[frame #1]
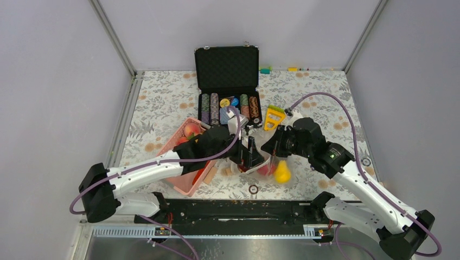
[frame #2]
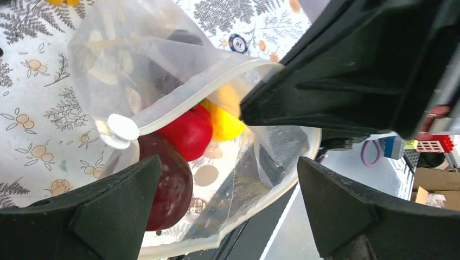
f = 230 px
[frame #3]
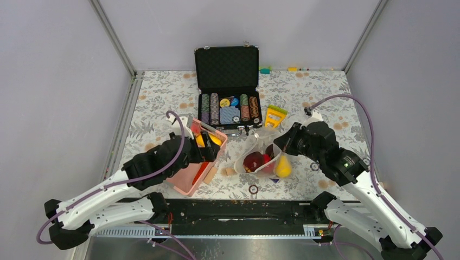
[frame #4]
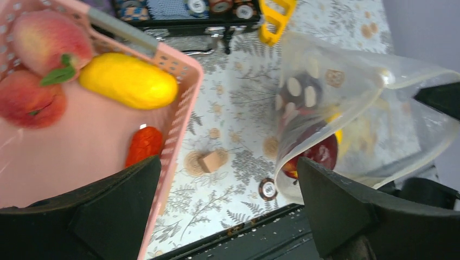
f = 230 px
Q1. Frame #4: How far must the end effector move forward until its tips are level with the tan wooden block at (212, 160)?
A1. 4 inches

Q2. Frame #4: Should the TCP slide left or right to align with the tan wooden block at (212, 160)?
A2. left

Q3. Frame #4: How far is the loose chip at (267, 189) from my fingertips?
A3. 11 inches

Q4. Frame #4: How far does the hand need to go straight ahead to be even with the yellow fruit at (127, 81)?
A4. 6 inches

